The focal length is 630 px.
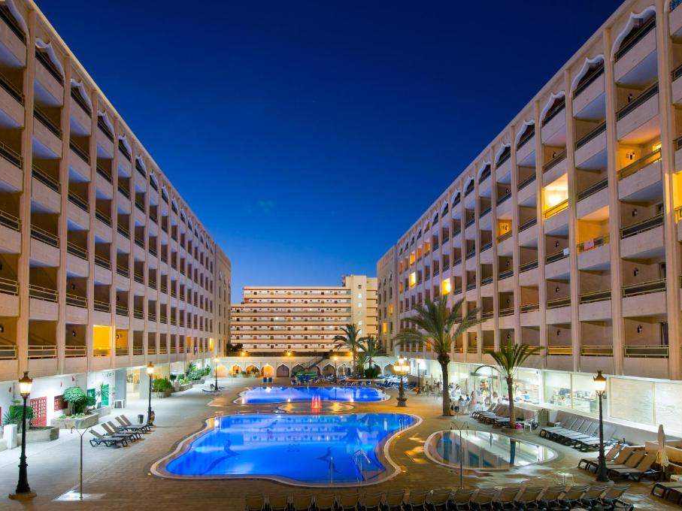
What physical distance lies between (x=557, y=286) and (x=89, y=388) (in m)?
29.5

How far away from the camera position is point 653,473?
71.8ft

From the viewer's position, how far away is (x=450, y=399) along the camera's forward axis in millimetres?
42987

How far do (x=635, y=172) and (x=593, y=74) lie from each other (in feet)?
19.9

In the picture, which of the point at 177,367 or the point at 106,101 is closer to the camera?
the point at 106,101

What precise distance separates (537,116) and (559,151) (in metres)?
2.39

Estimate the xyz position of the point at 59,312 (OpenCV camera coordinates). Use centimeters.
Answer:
(-1419, 286, 3167)

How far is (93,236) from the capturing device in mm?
36842

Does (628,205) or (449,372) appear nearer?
(628,205)

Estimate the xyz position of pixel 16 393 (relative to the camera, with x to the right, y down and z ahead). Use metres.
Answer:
(-16.03, 6.82, 31.04)

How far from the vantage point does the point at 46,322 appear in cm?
3265

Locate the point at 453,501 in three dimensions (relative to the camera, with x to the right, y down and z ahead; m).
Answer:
(3.28, 7.16, 18.33)

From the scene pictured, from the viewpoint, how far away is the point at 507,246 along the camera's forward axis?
42105 mm

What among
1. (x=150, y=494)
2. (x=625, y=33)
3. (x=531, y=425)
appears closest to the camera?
(x=150, y=494)

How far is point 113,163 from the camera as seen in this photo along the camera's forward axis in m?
41.0

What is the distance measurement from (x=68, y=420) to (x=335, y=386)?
37783 mm

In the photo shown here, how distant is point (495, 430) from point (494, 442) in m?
2.58

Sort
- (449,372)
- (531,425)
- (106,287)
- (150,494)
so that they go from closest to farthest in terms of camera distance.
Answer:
(150,494), (531,425), (106,287), (449,372)

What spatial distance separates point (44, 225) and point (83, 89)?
785 centimetres

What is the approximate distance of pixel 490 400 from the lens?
142ft

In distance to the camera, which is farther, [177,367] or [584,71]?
[177,367]

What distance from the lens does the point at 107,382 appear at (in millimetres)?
44142

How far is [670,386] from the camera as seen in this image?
26435 mm
